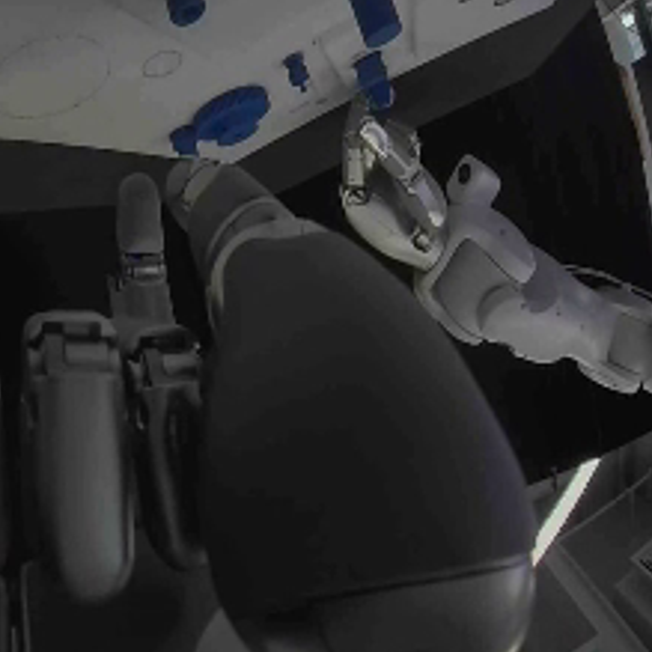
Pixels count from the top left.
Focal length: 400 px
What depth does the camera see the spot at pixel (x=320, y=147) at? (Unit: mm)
565
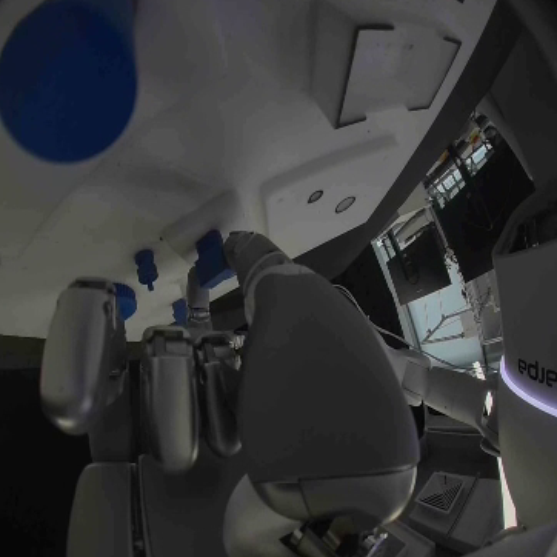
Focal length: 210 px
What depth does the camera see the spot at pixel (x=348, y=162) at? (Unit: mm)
137
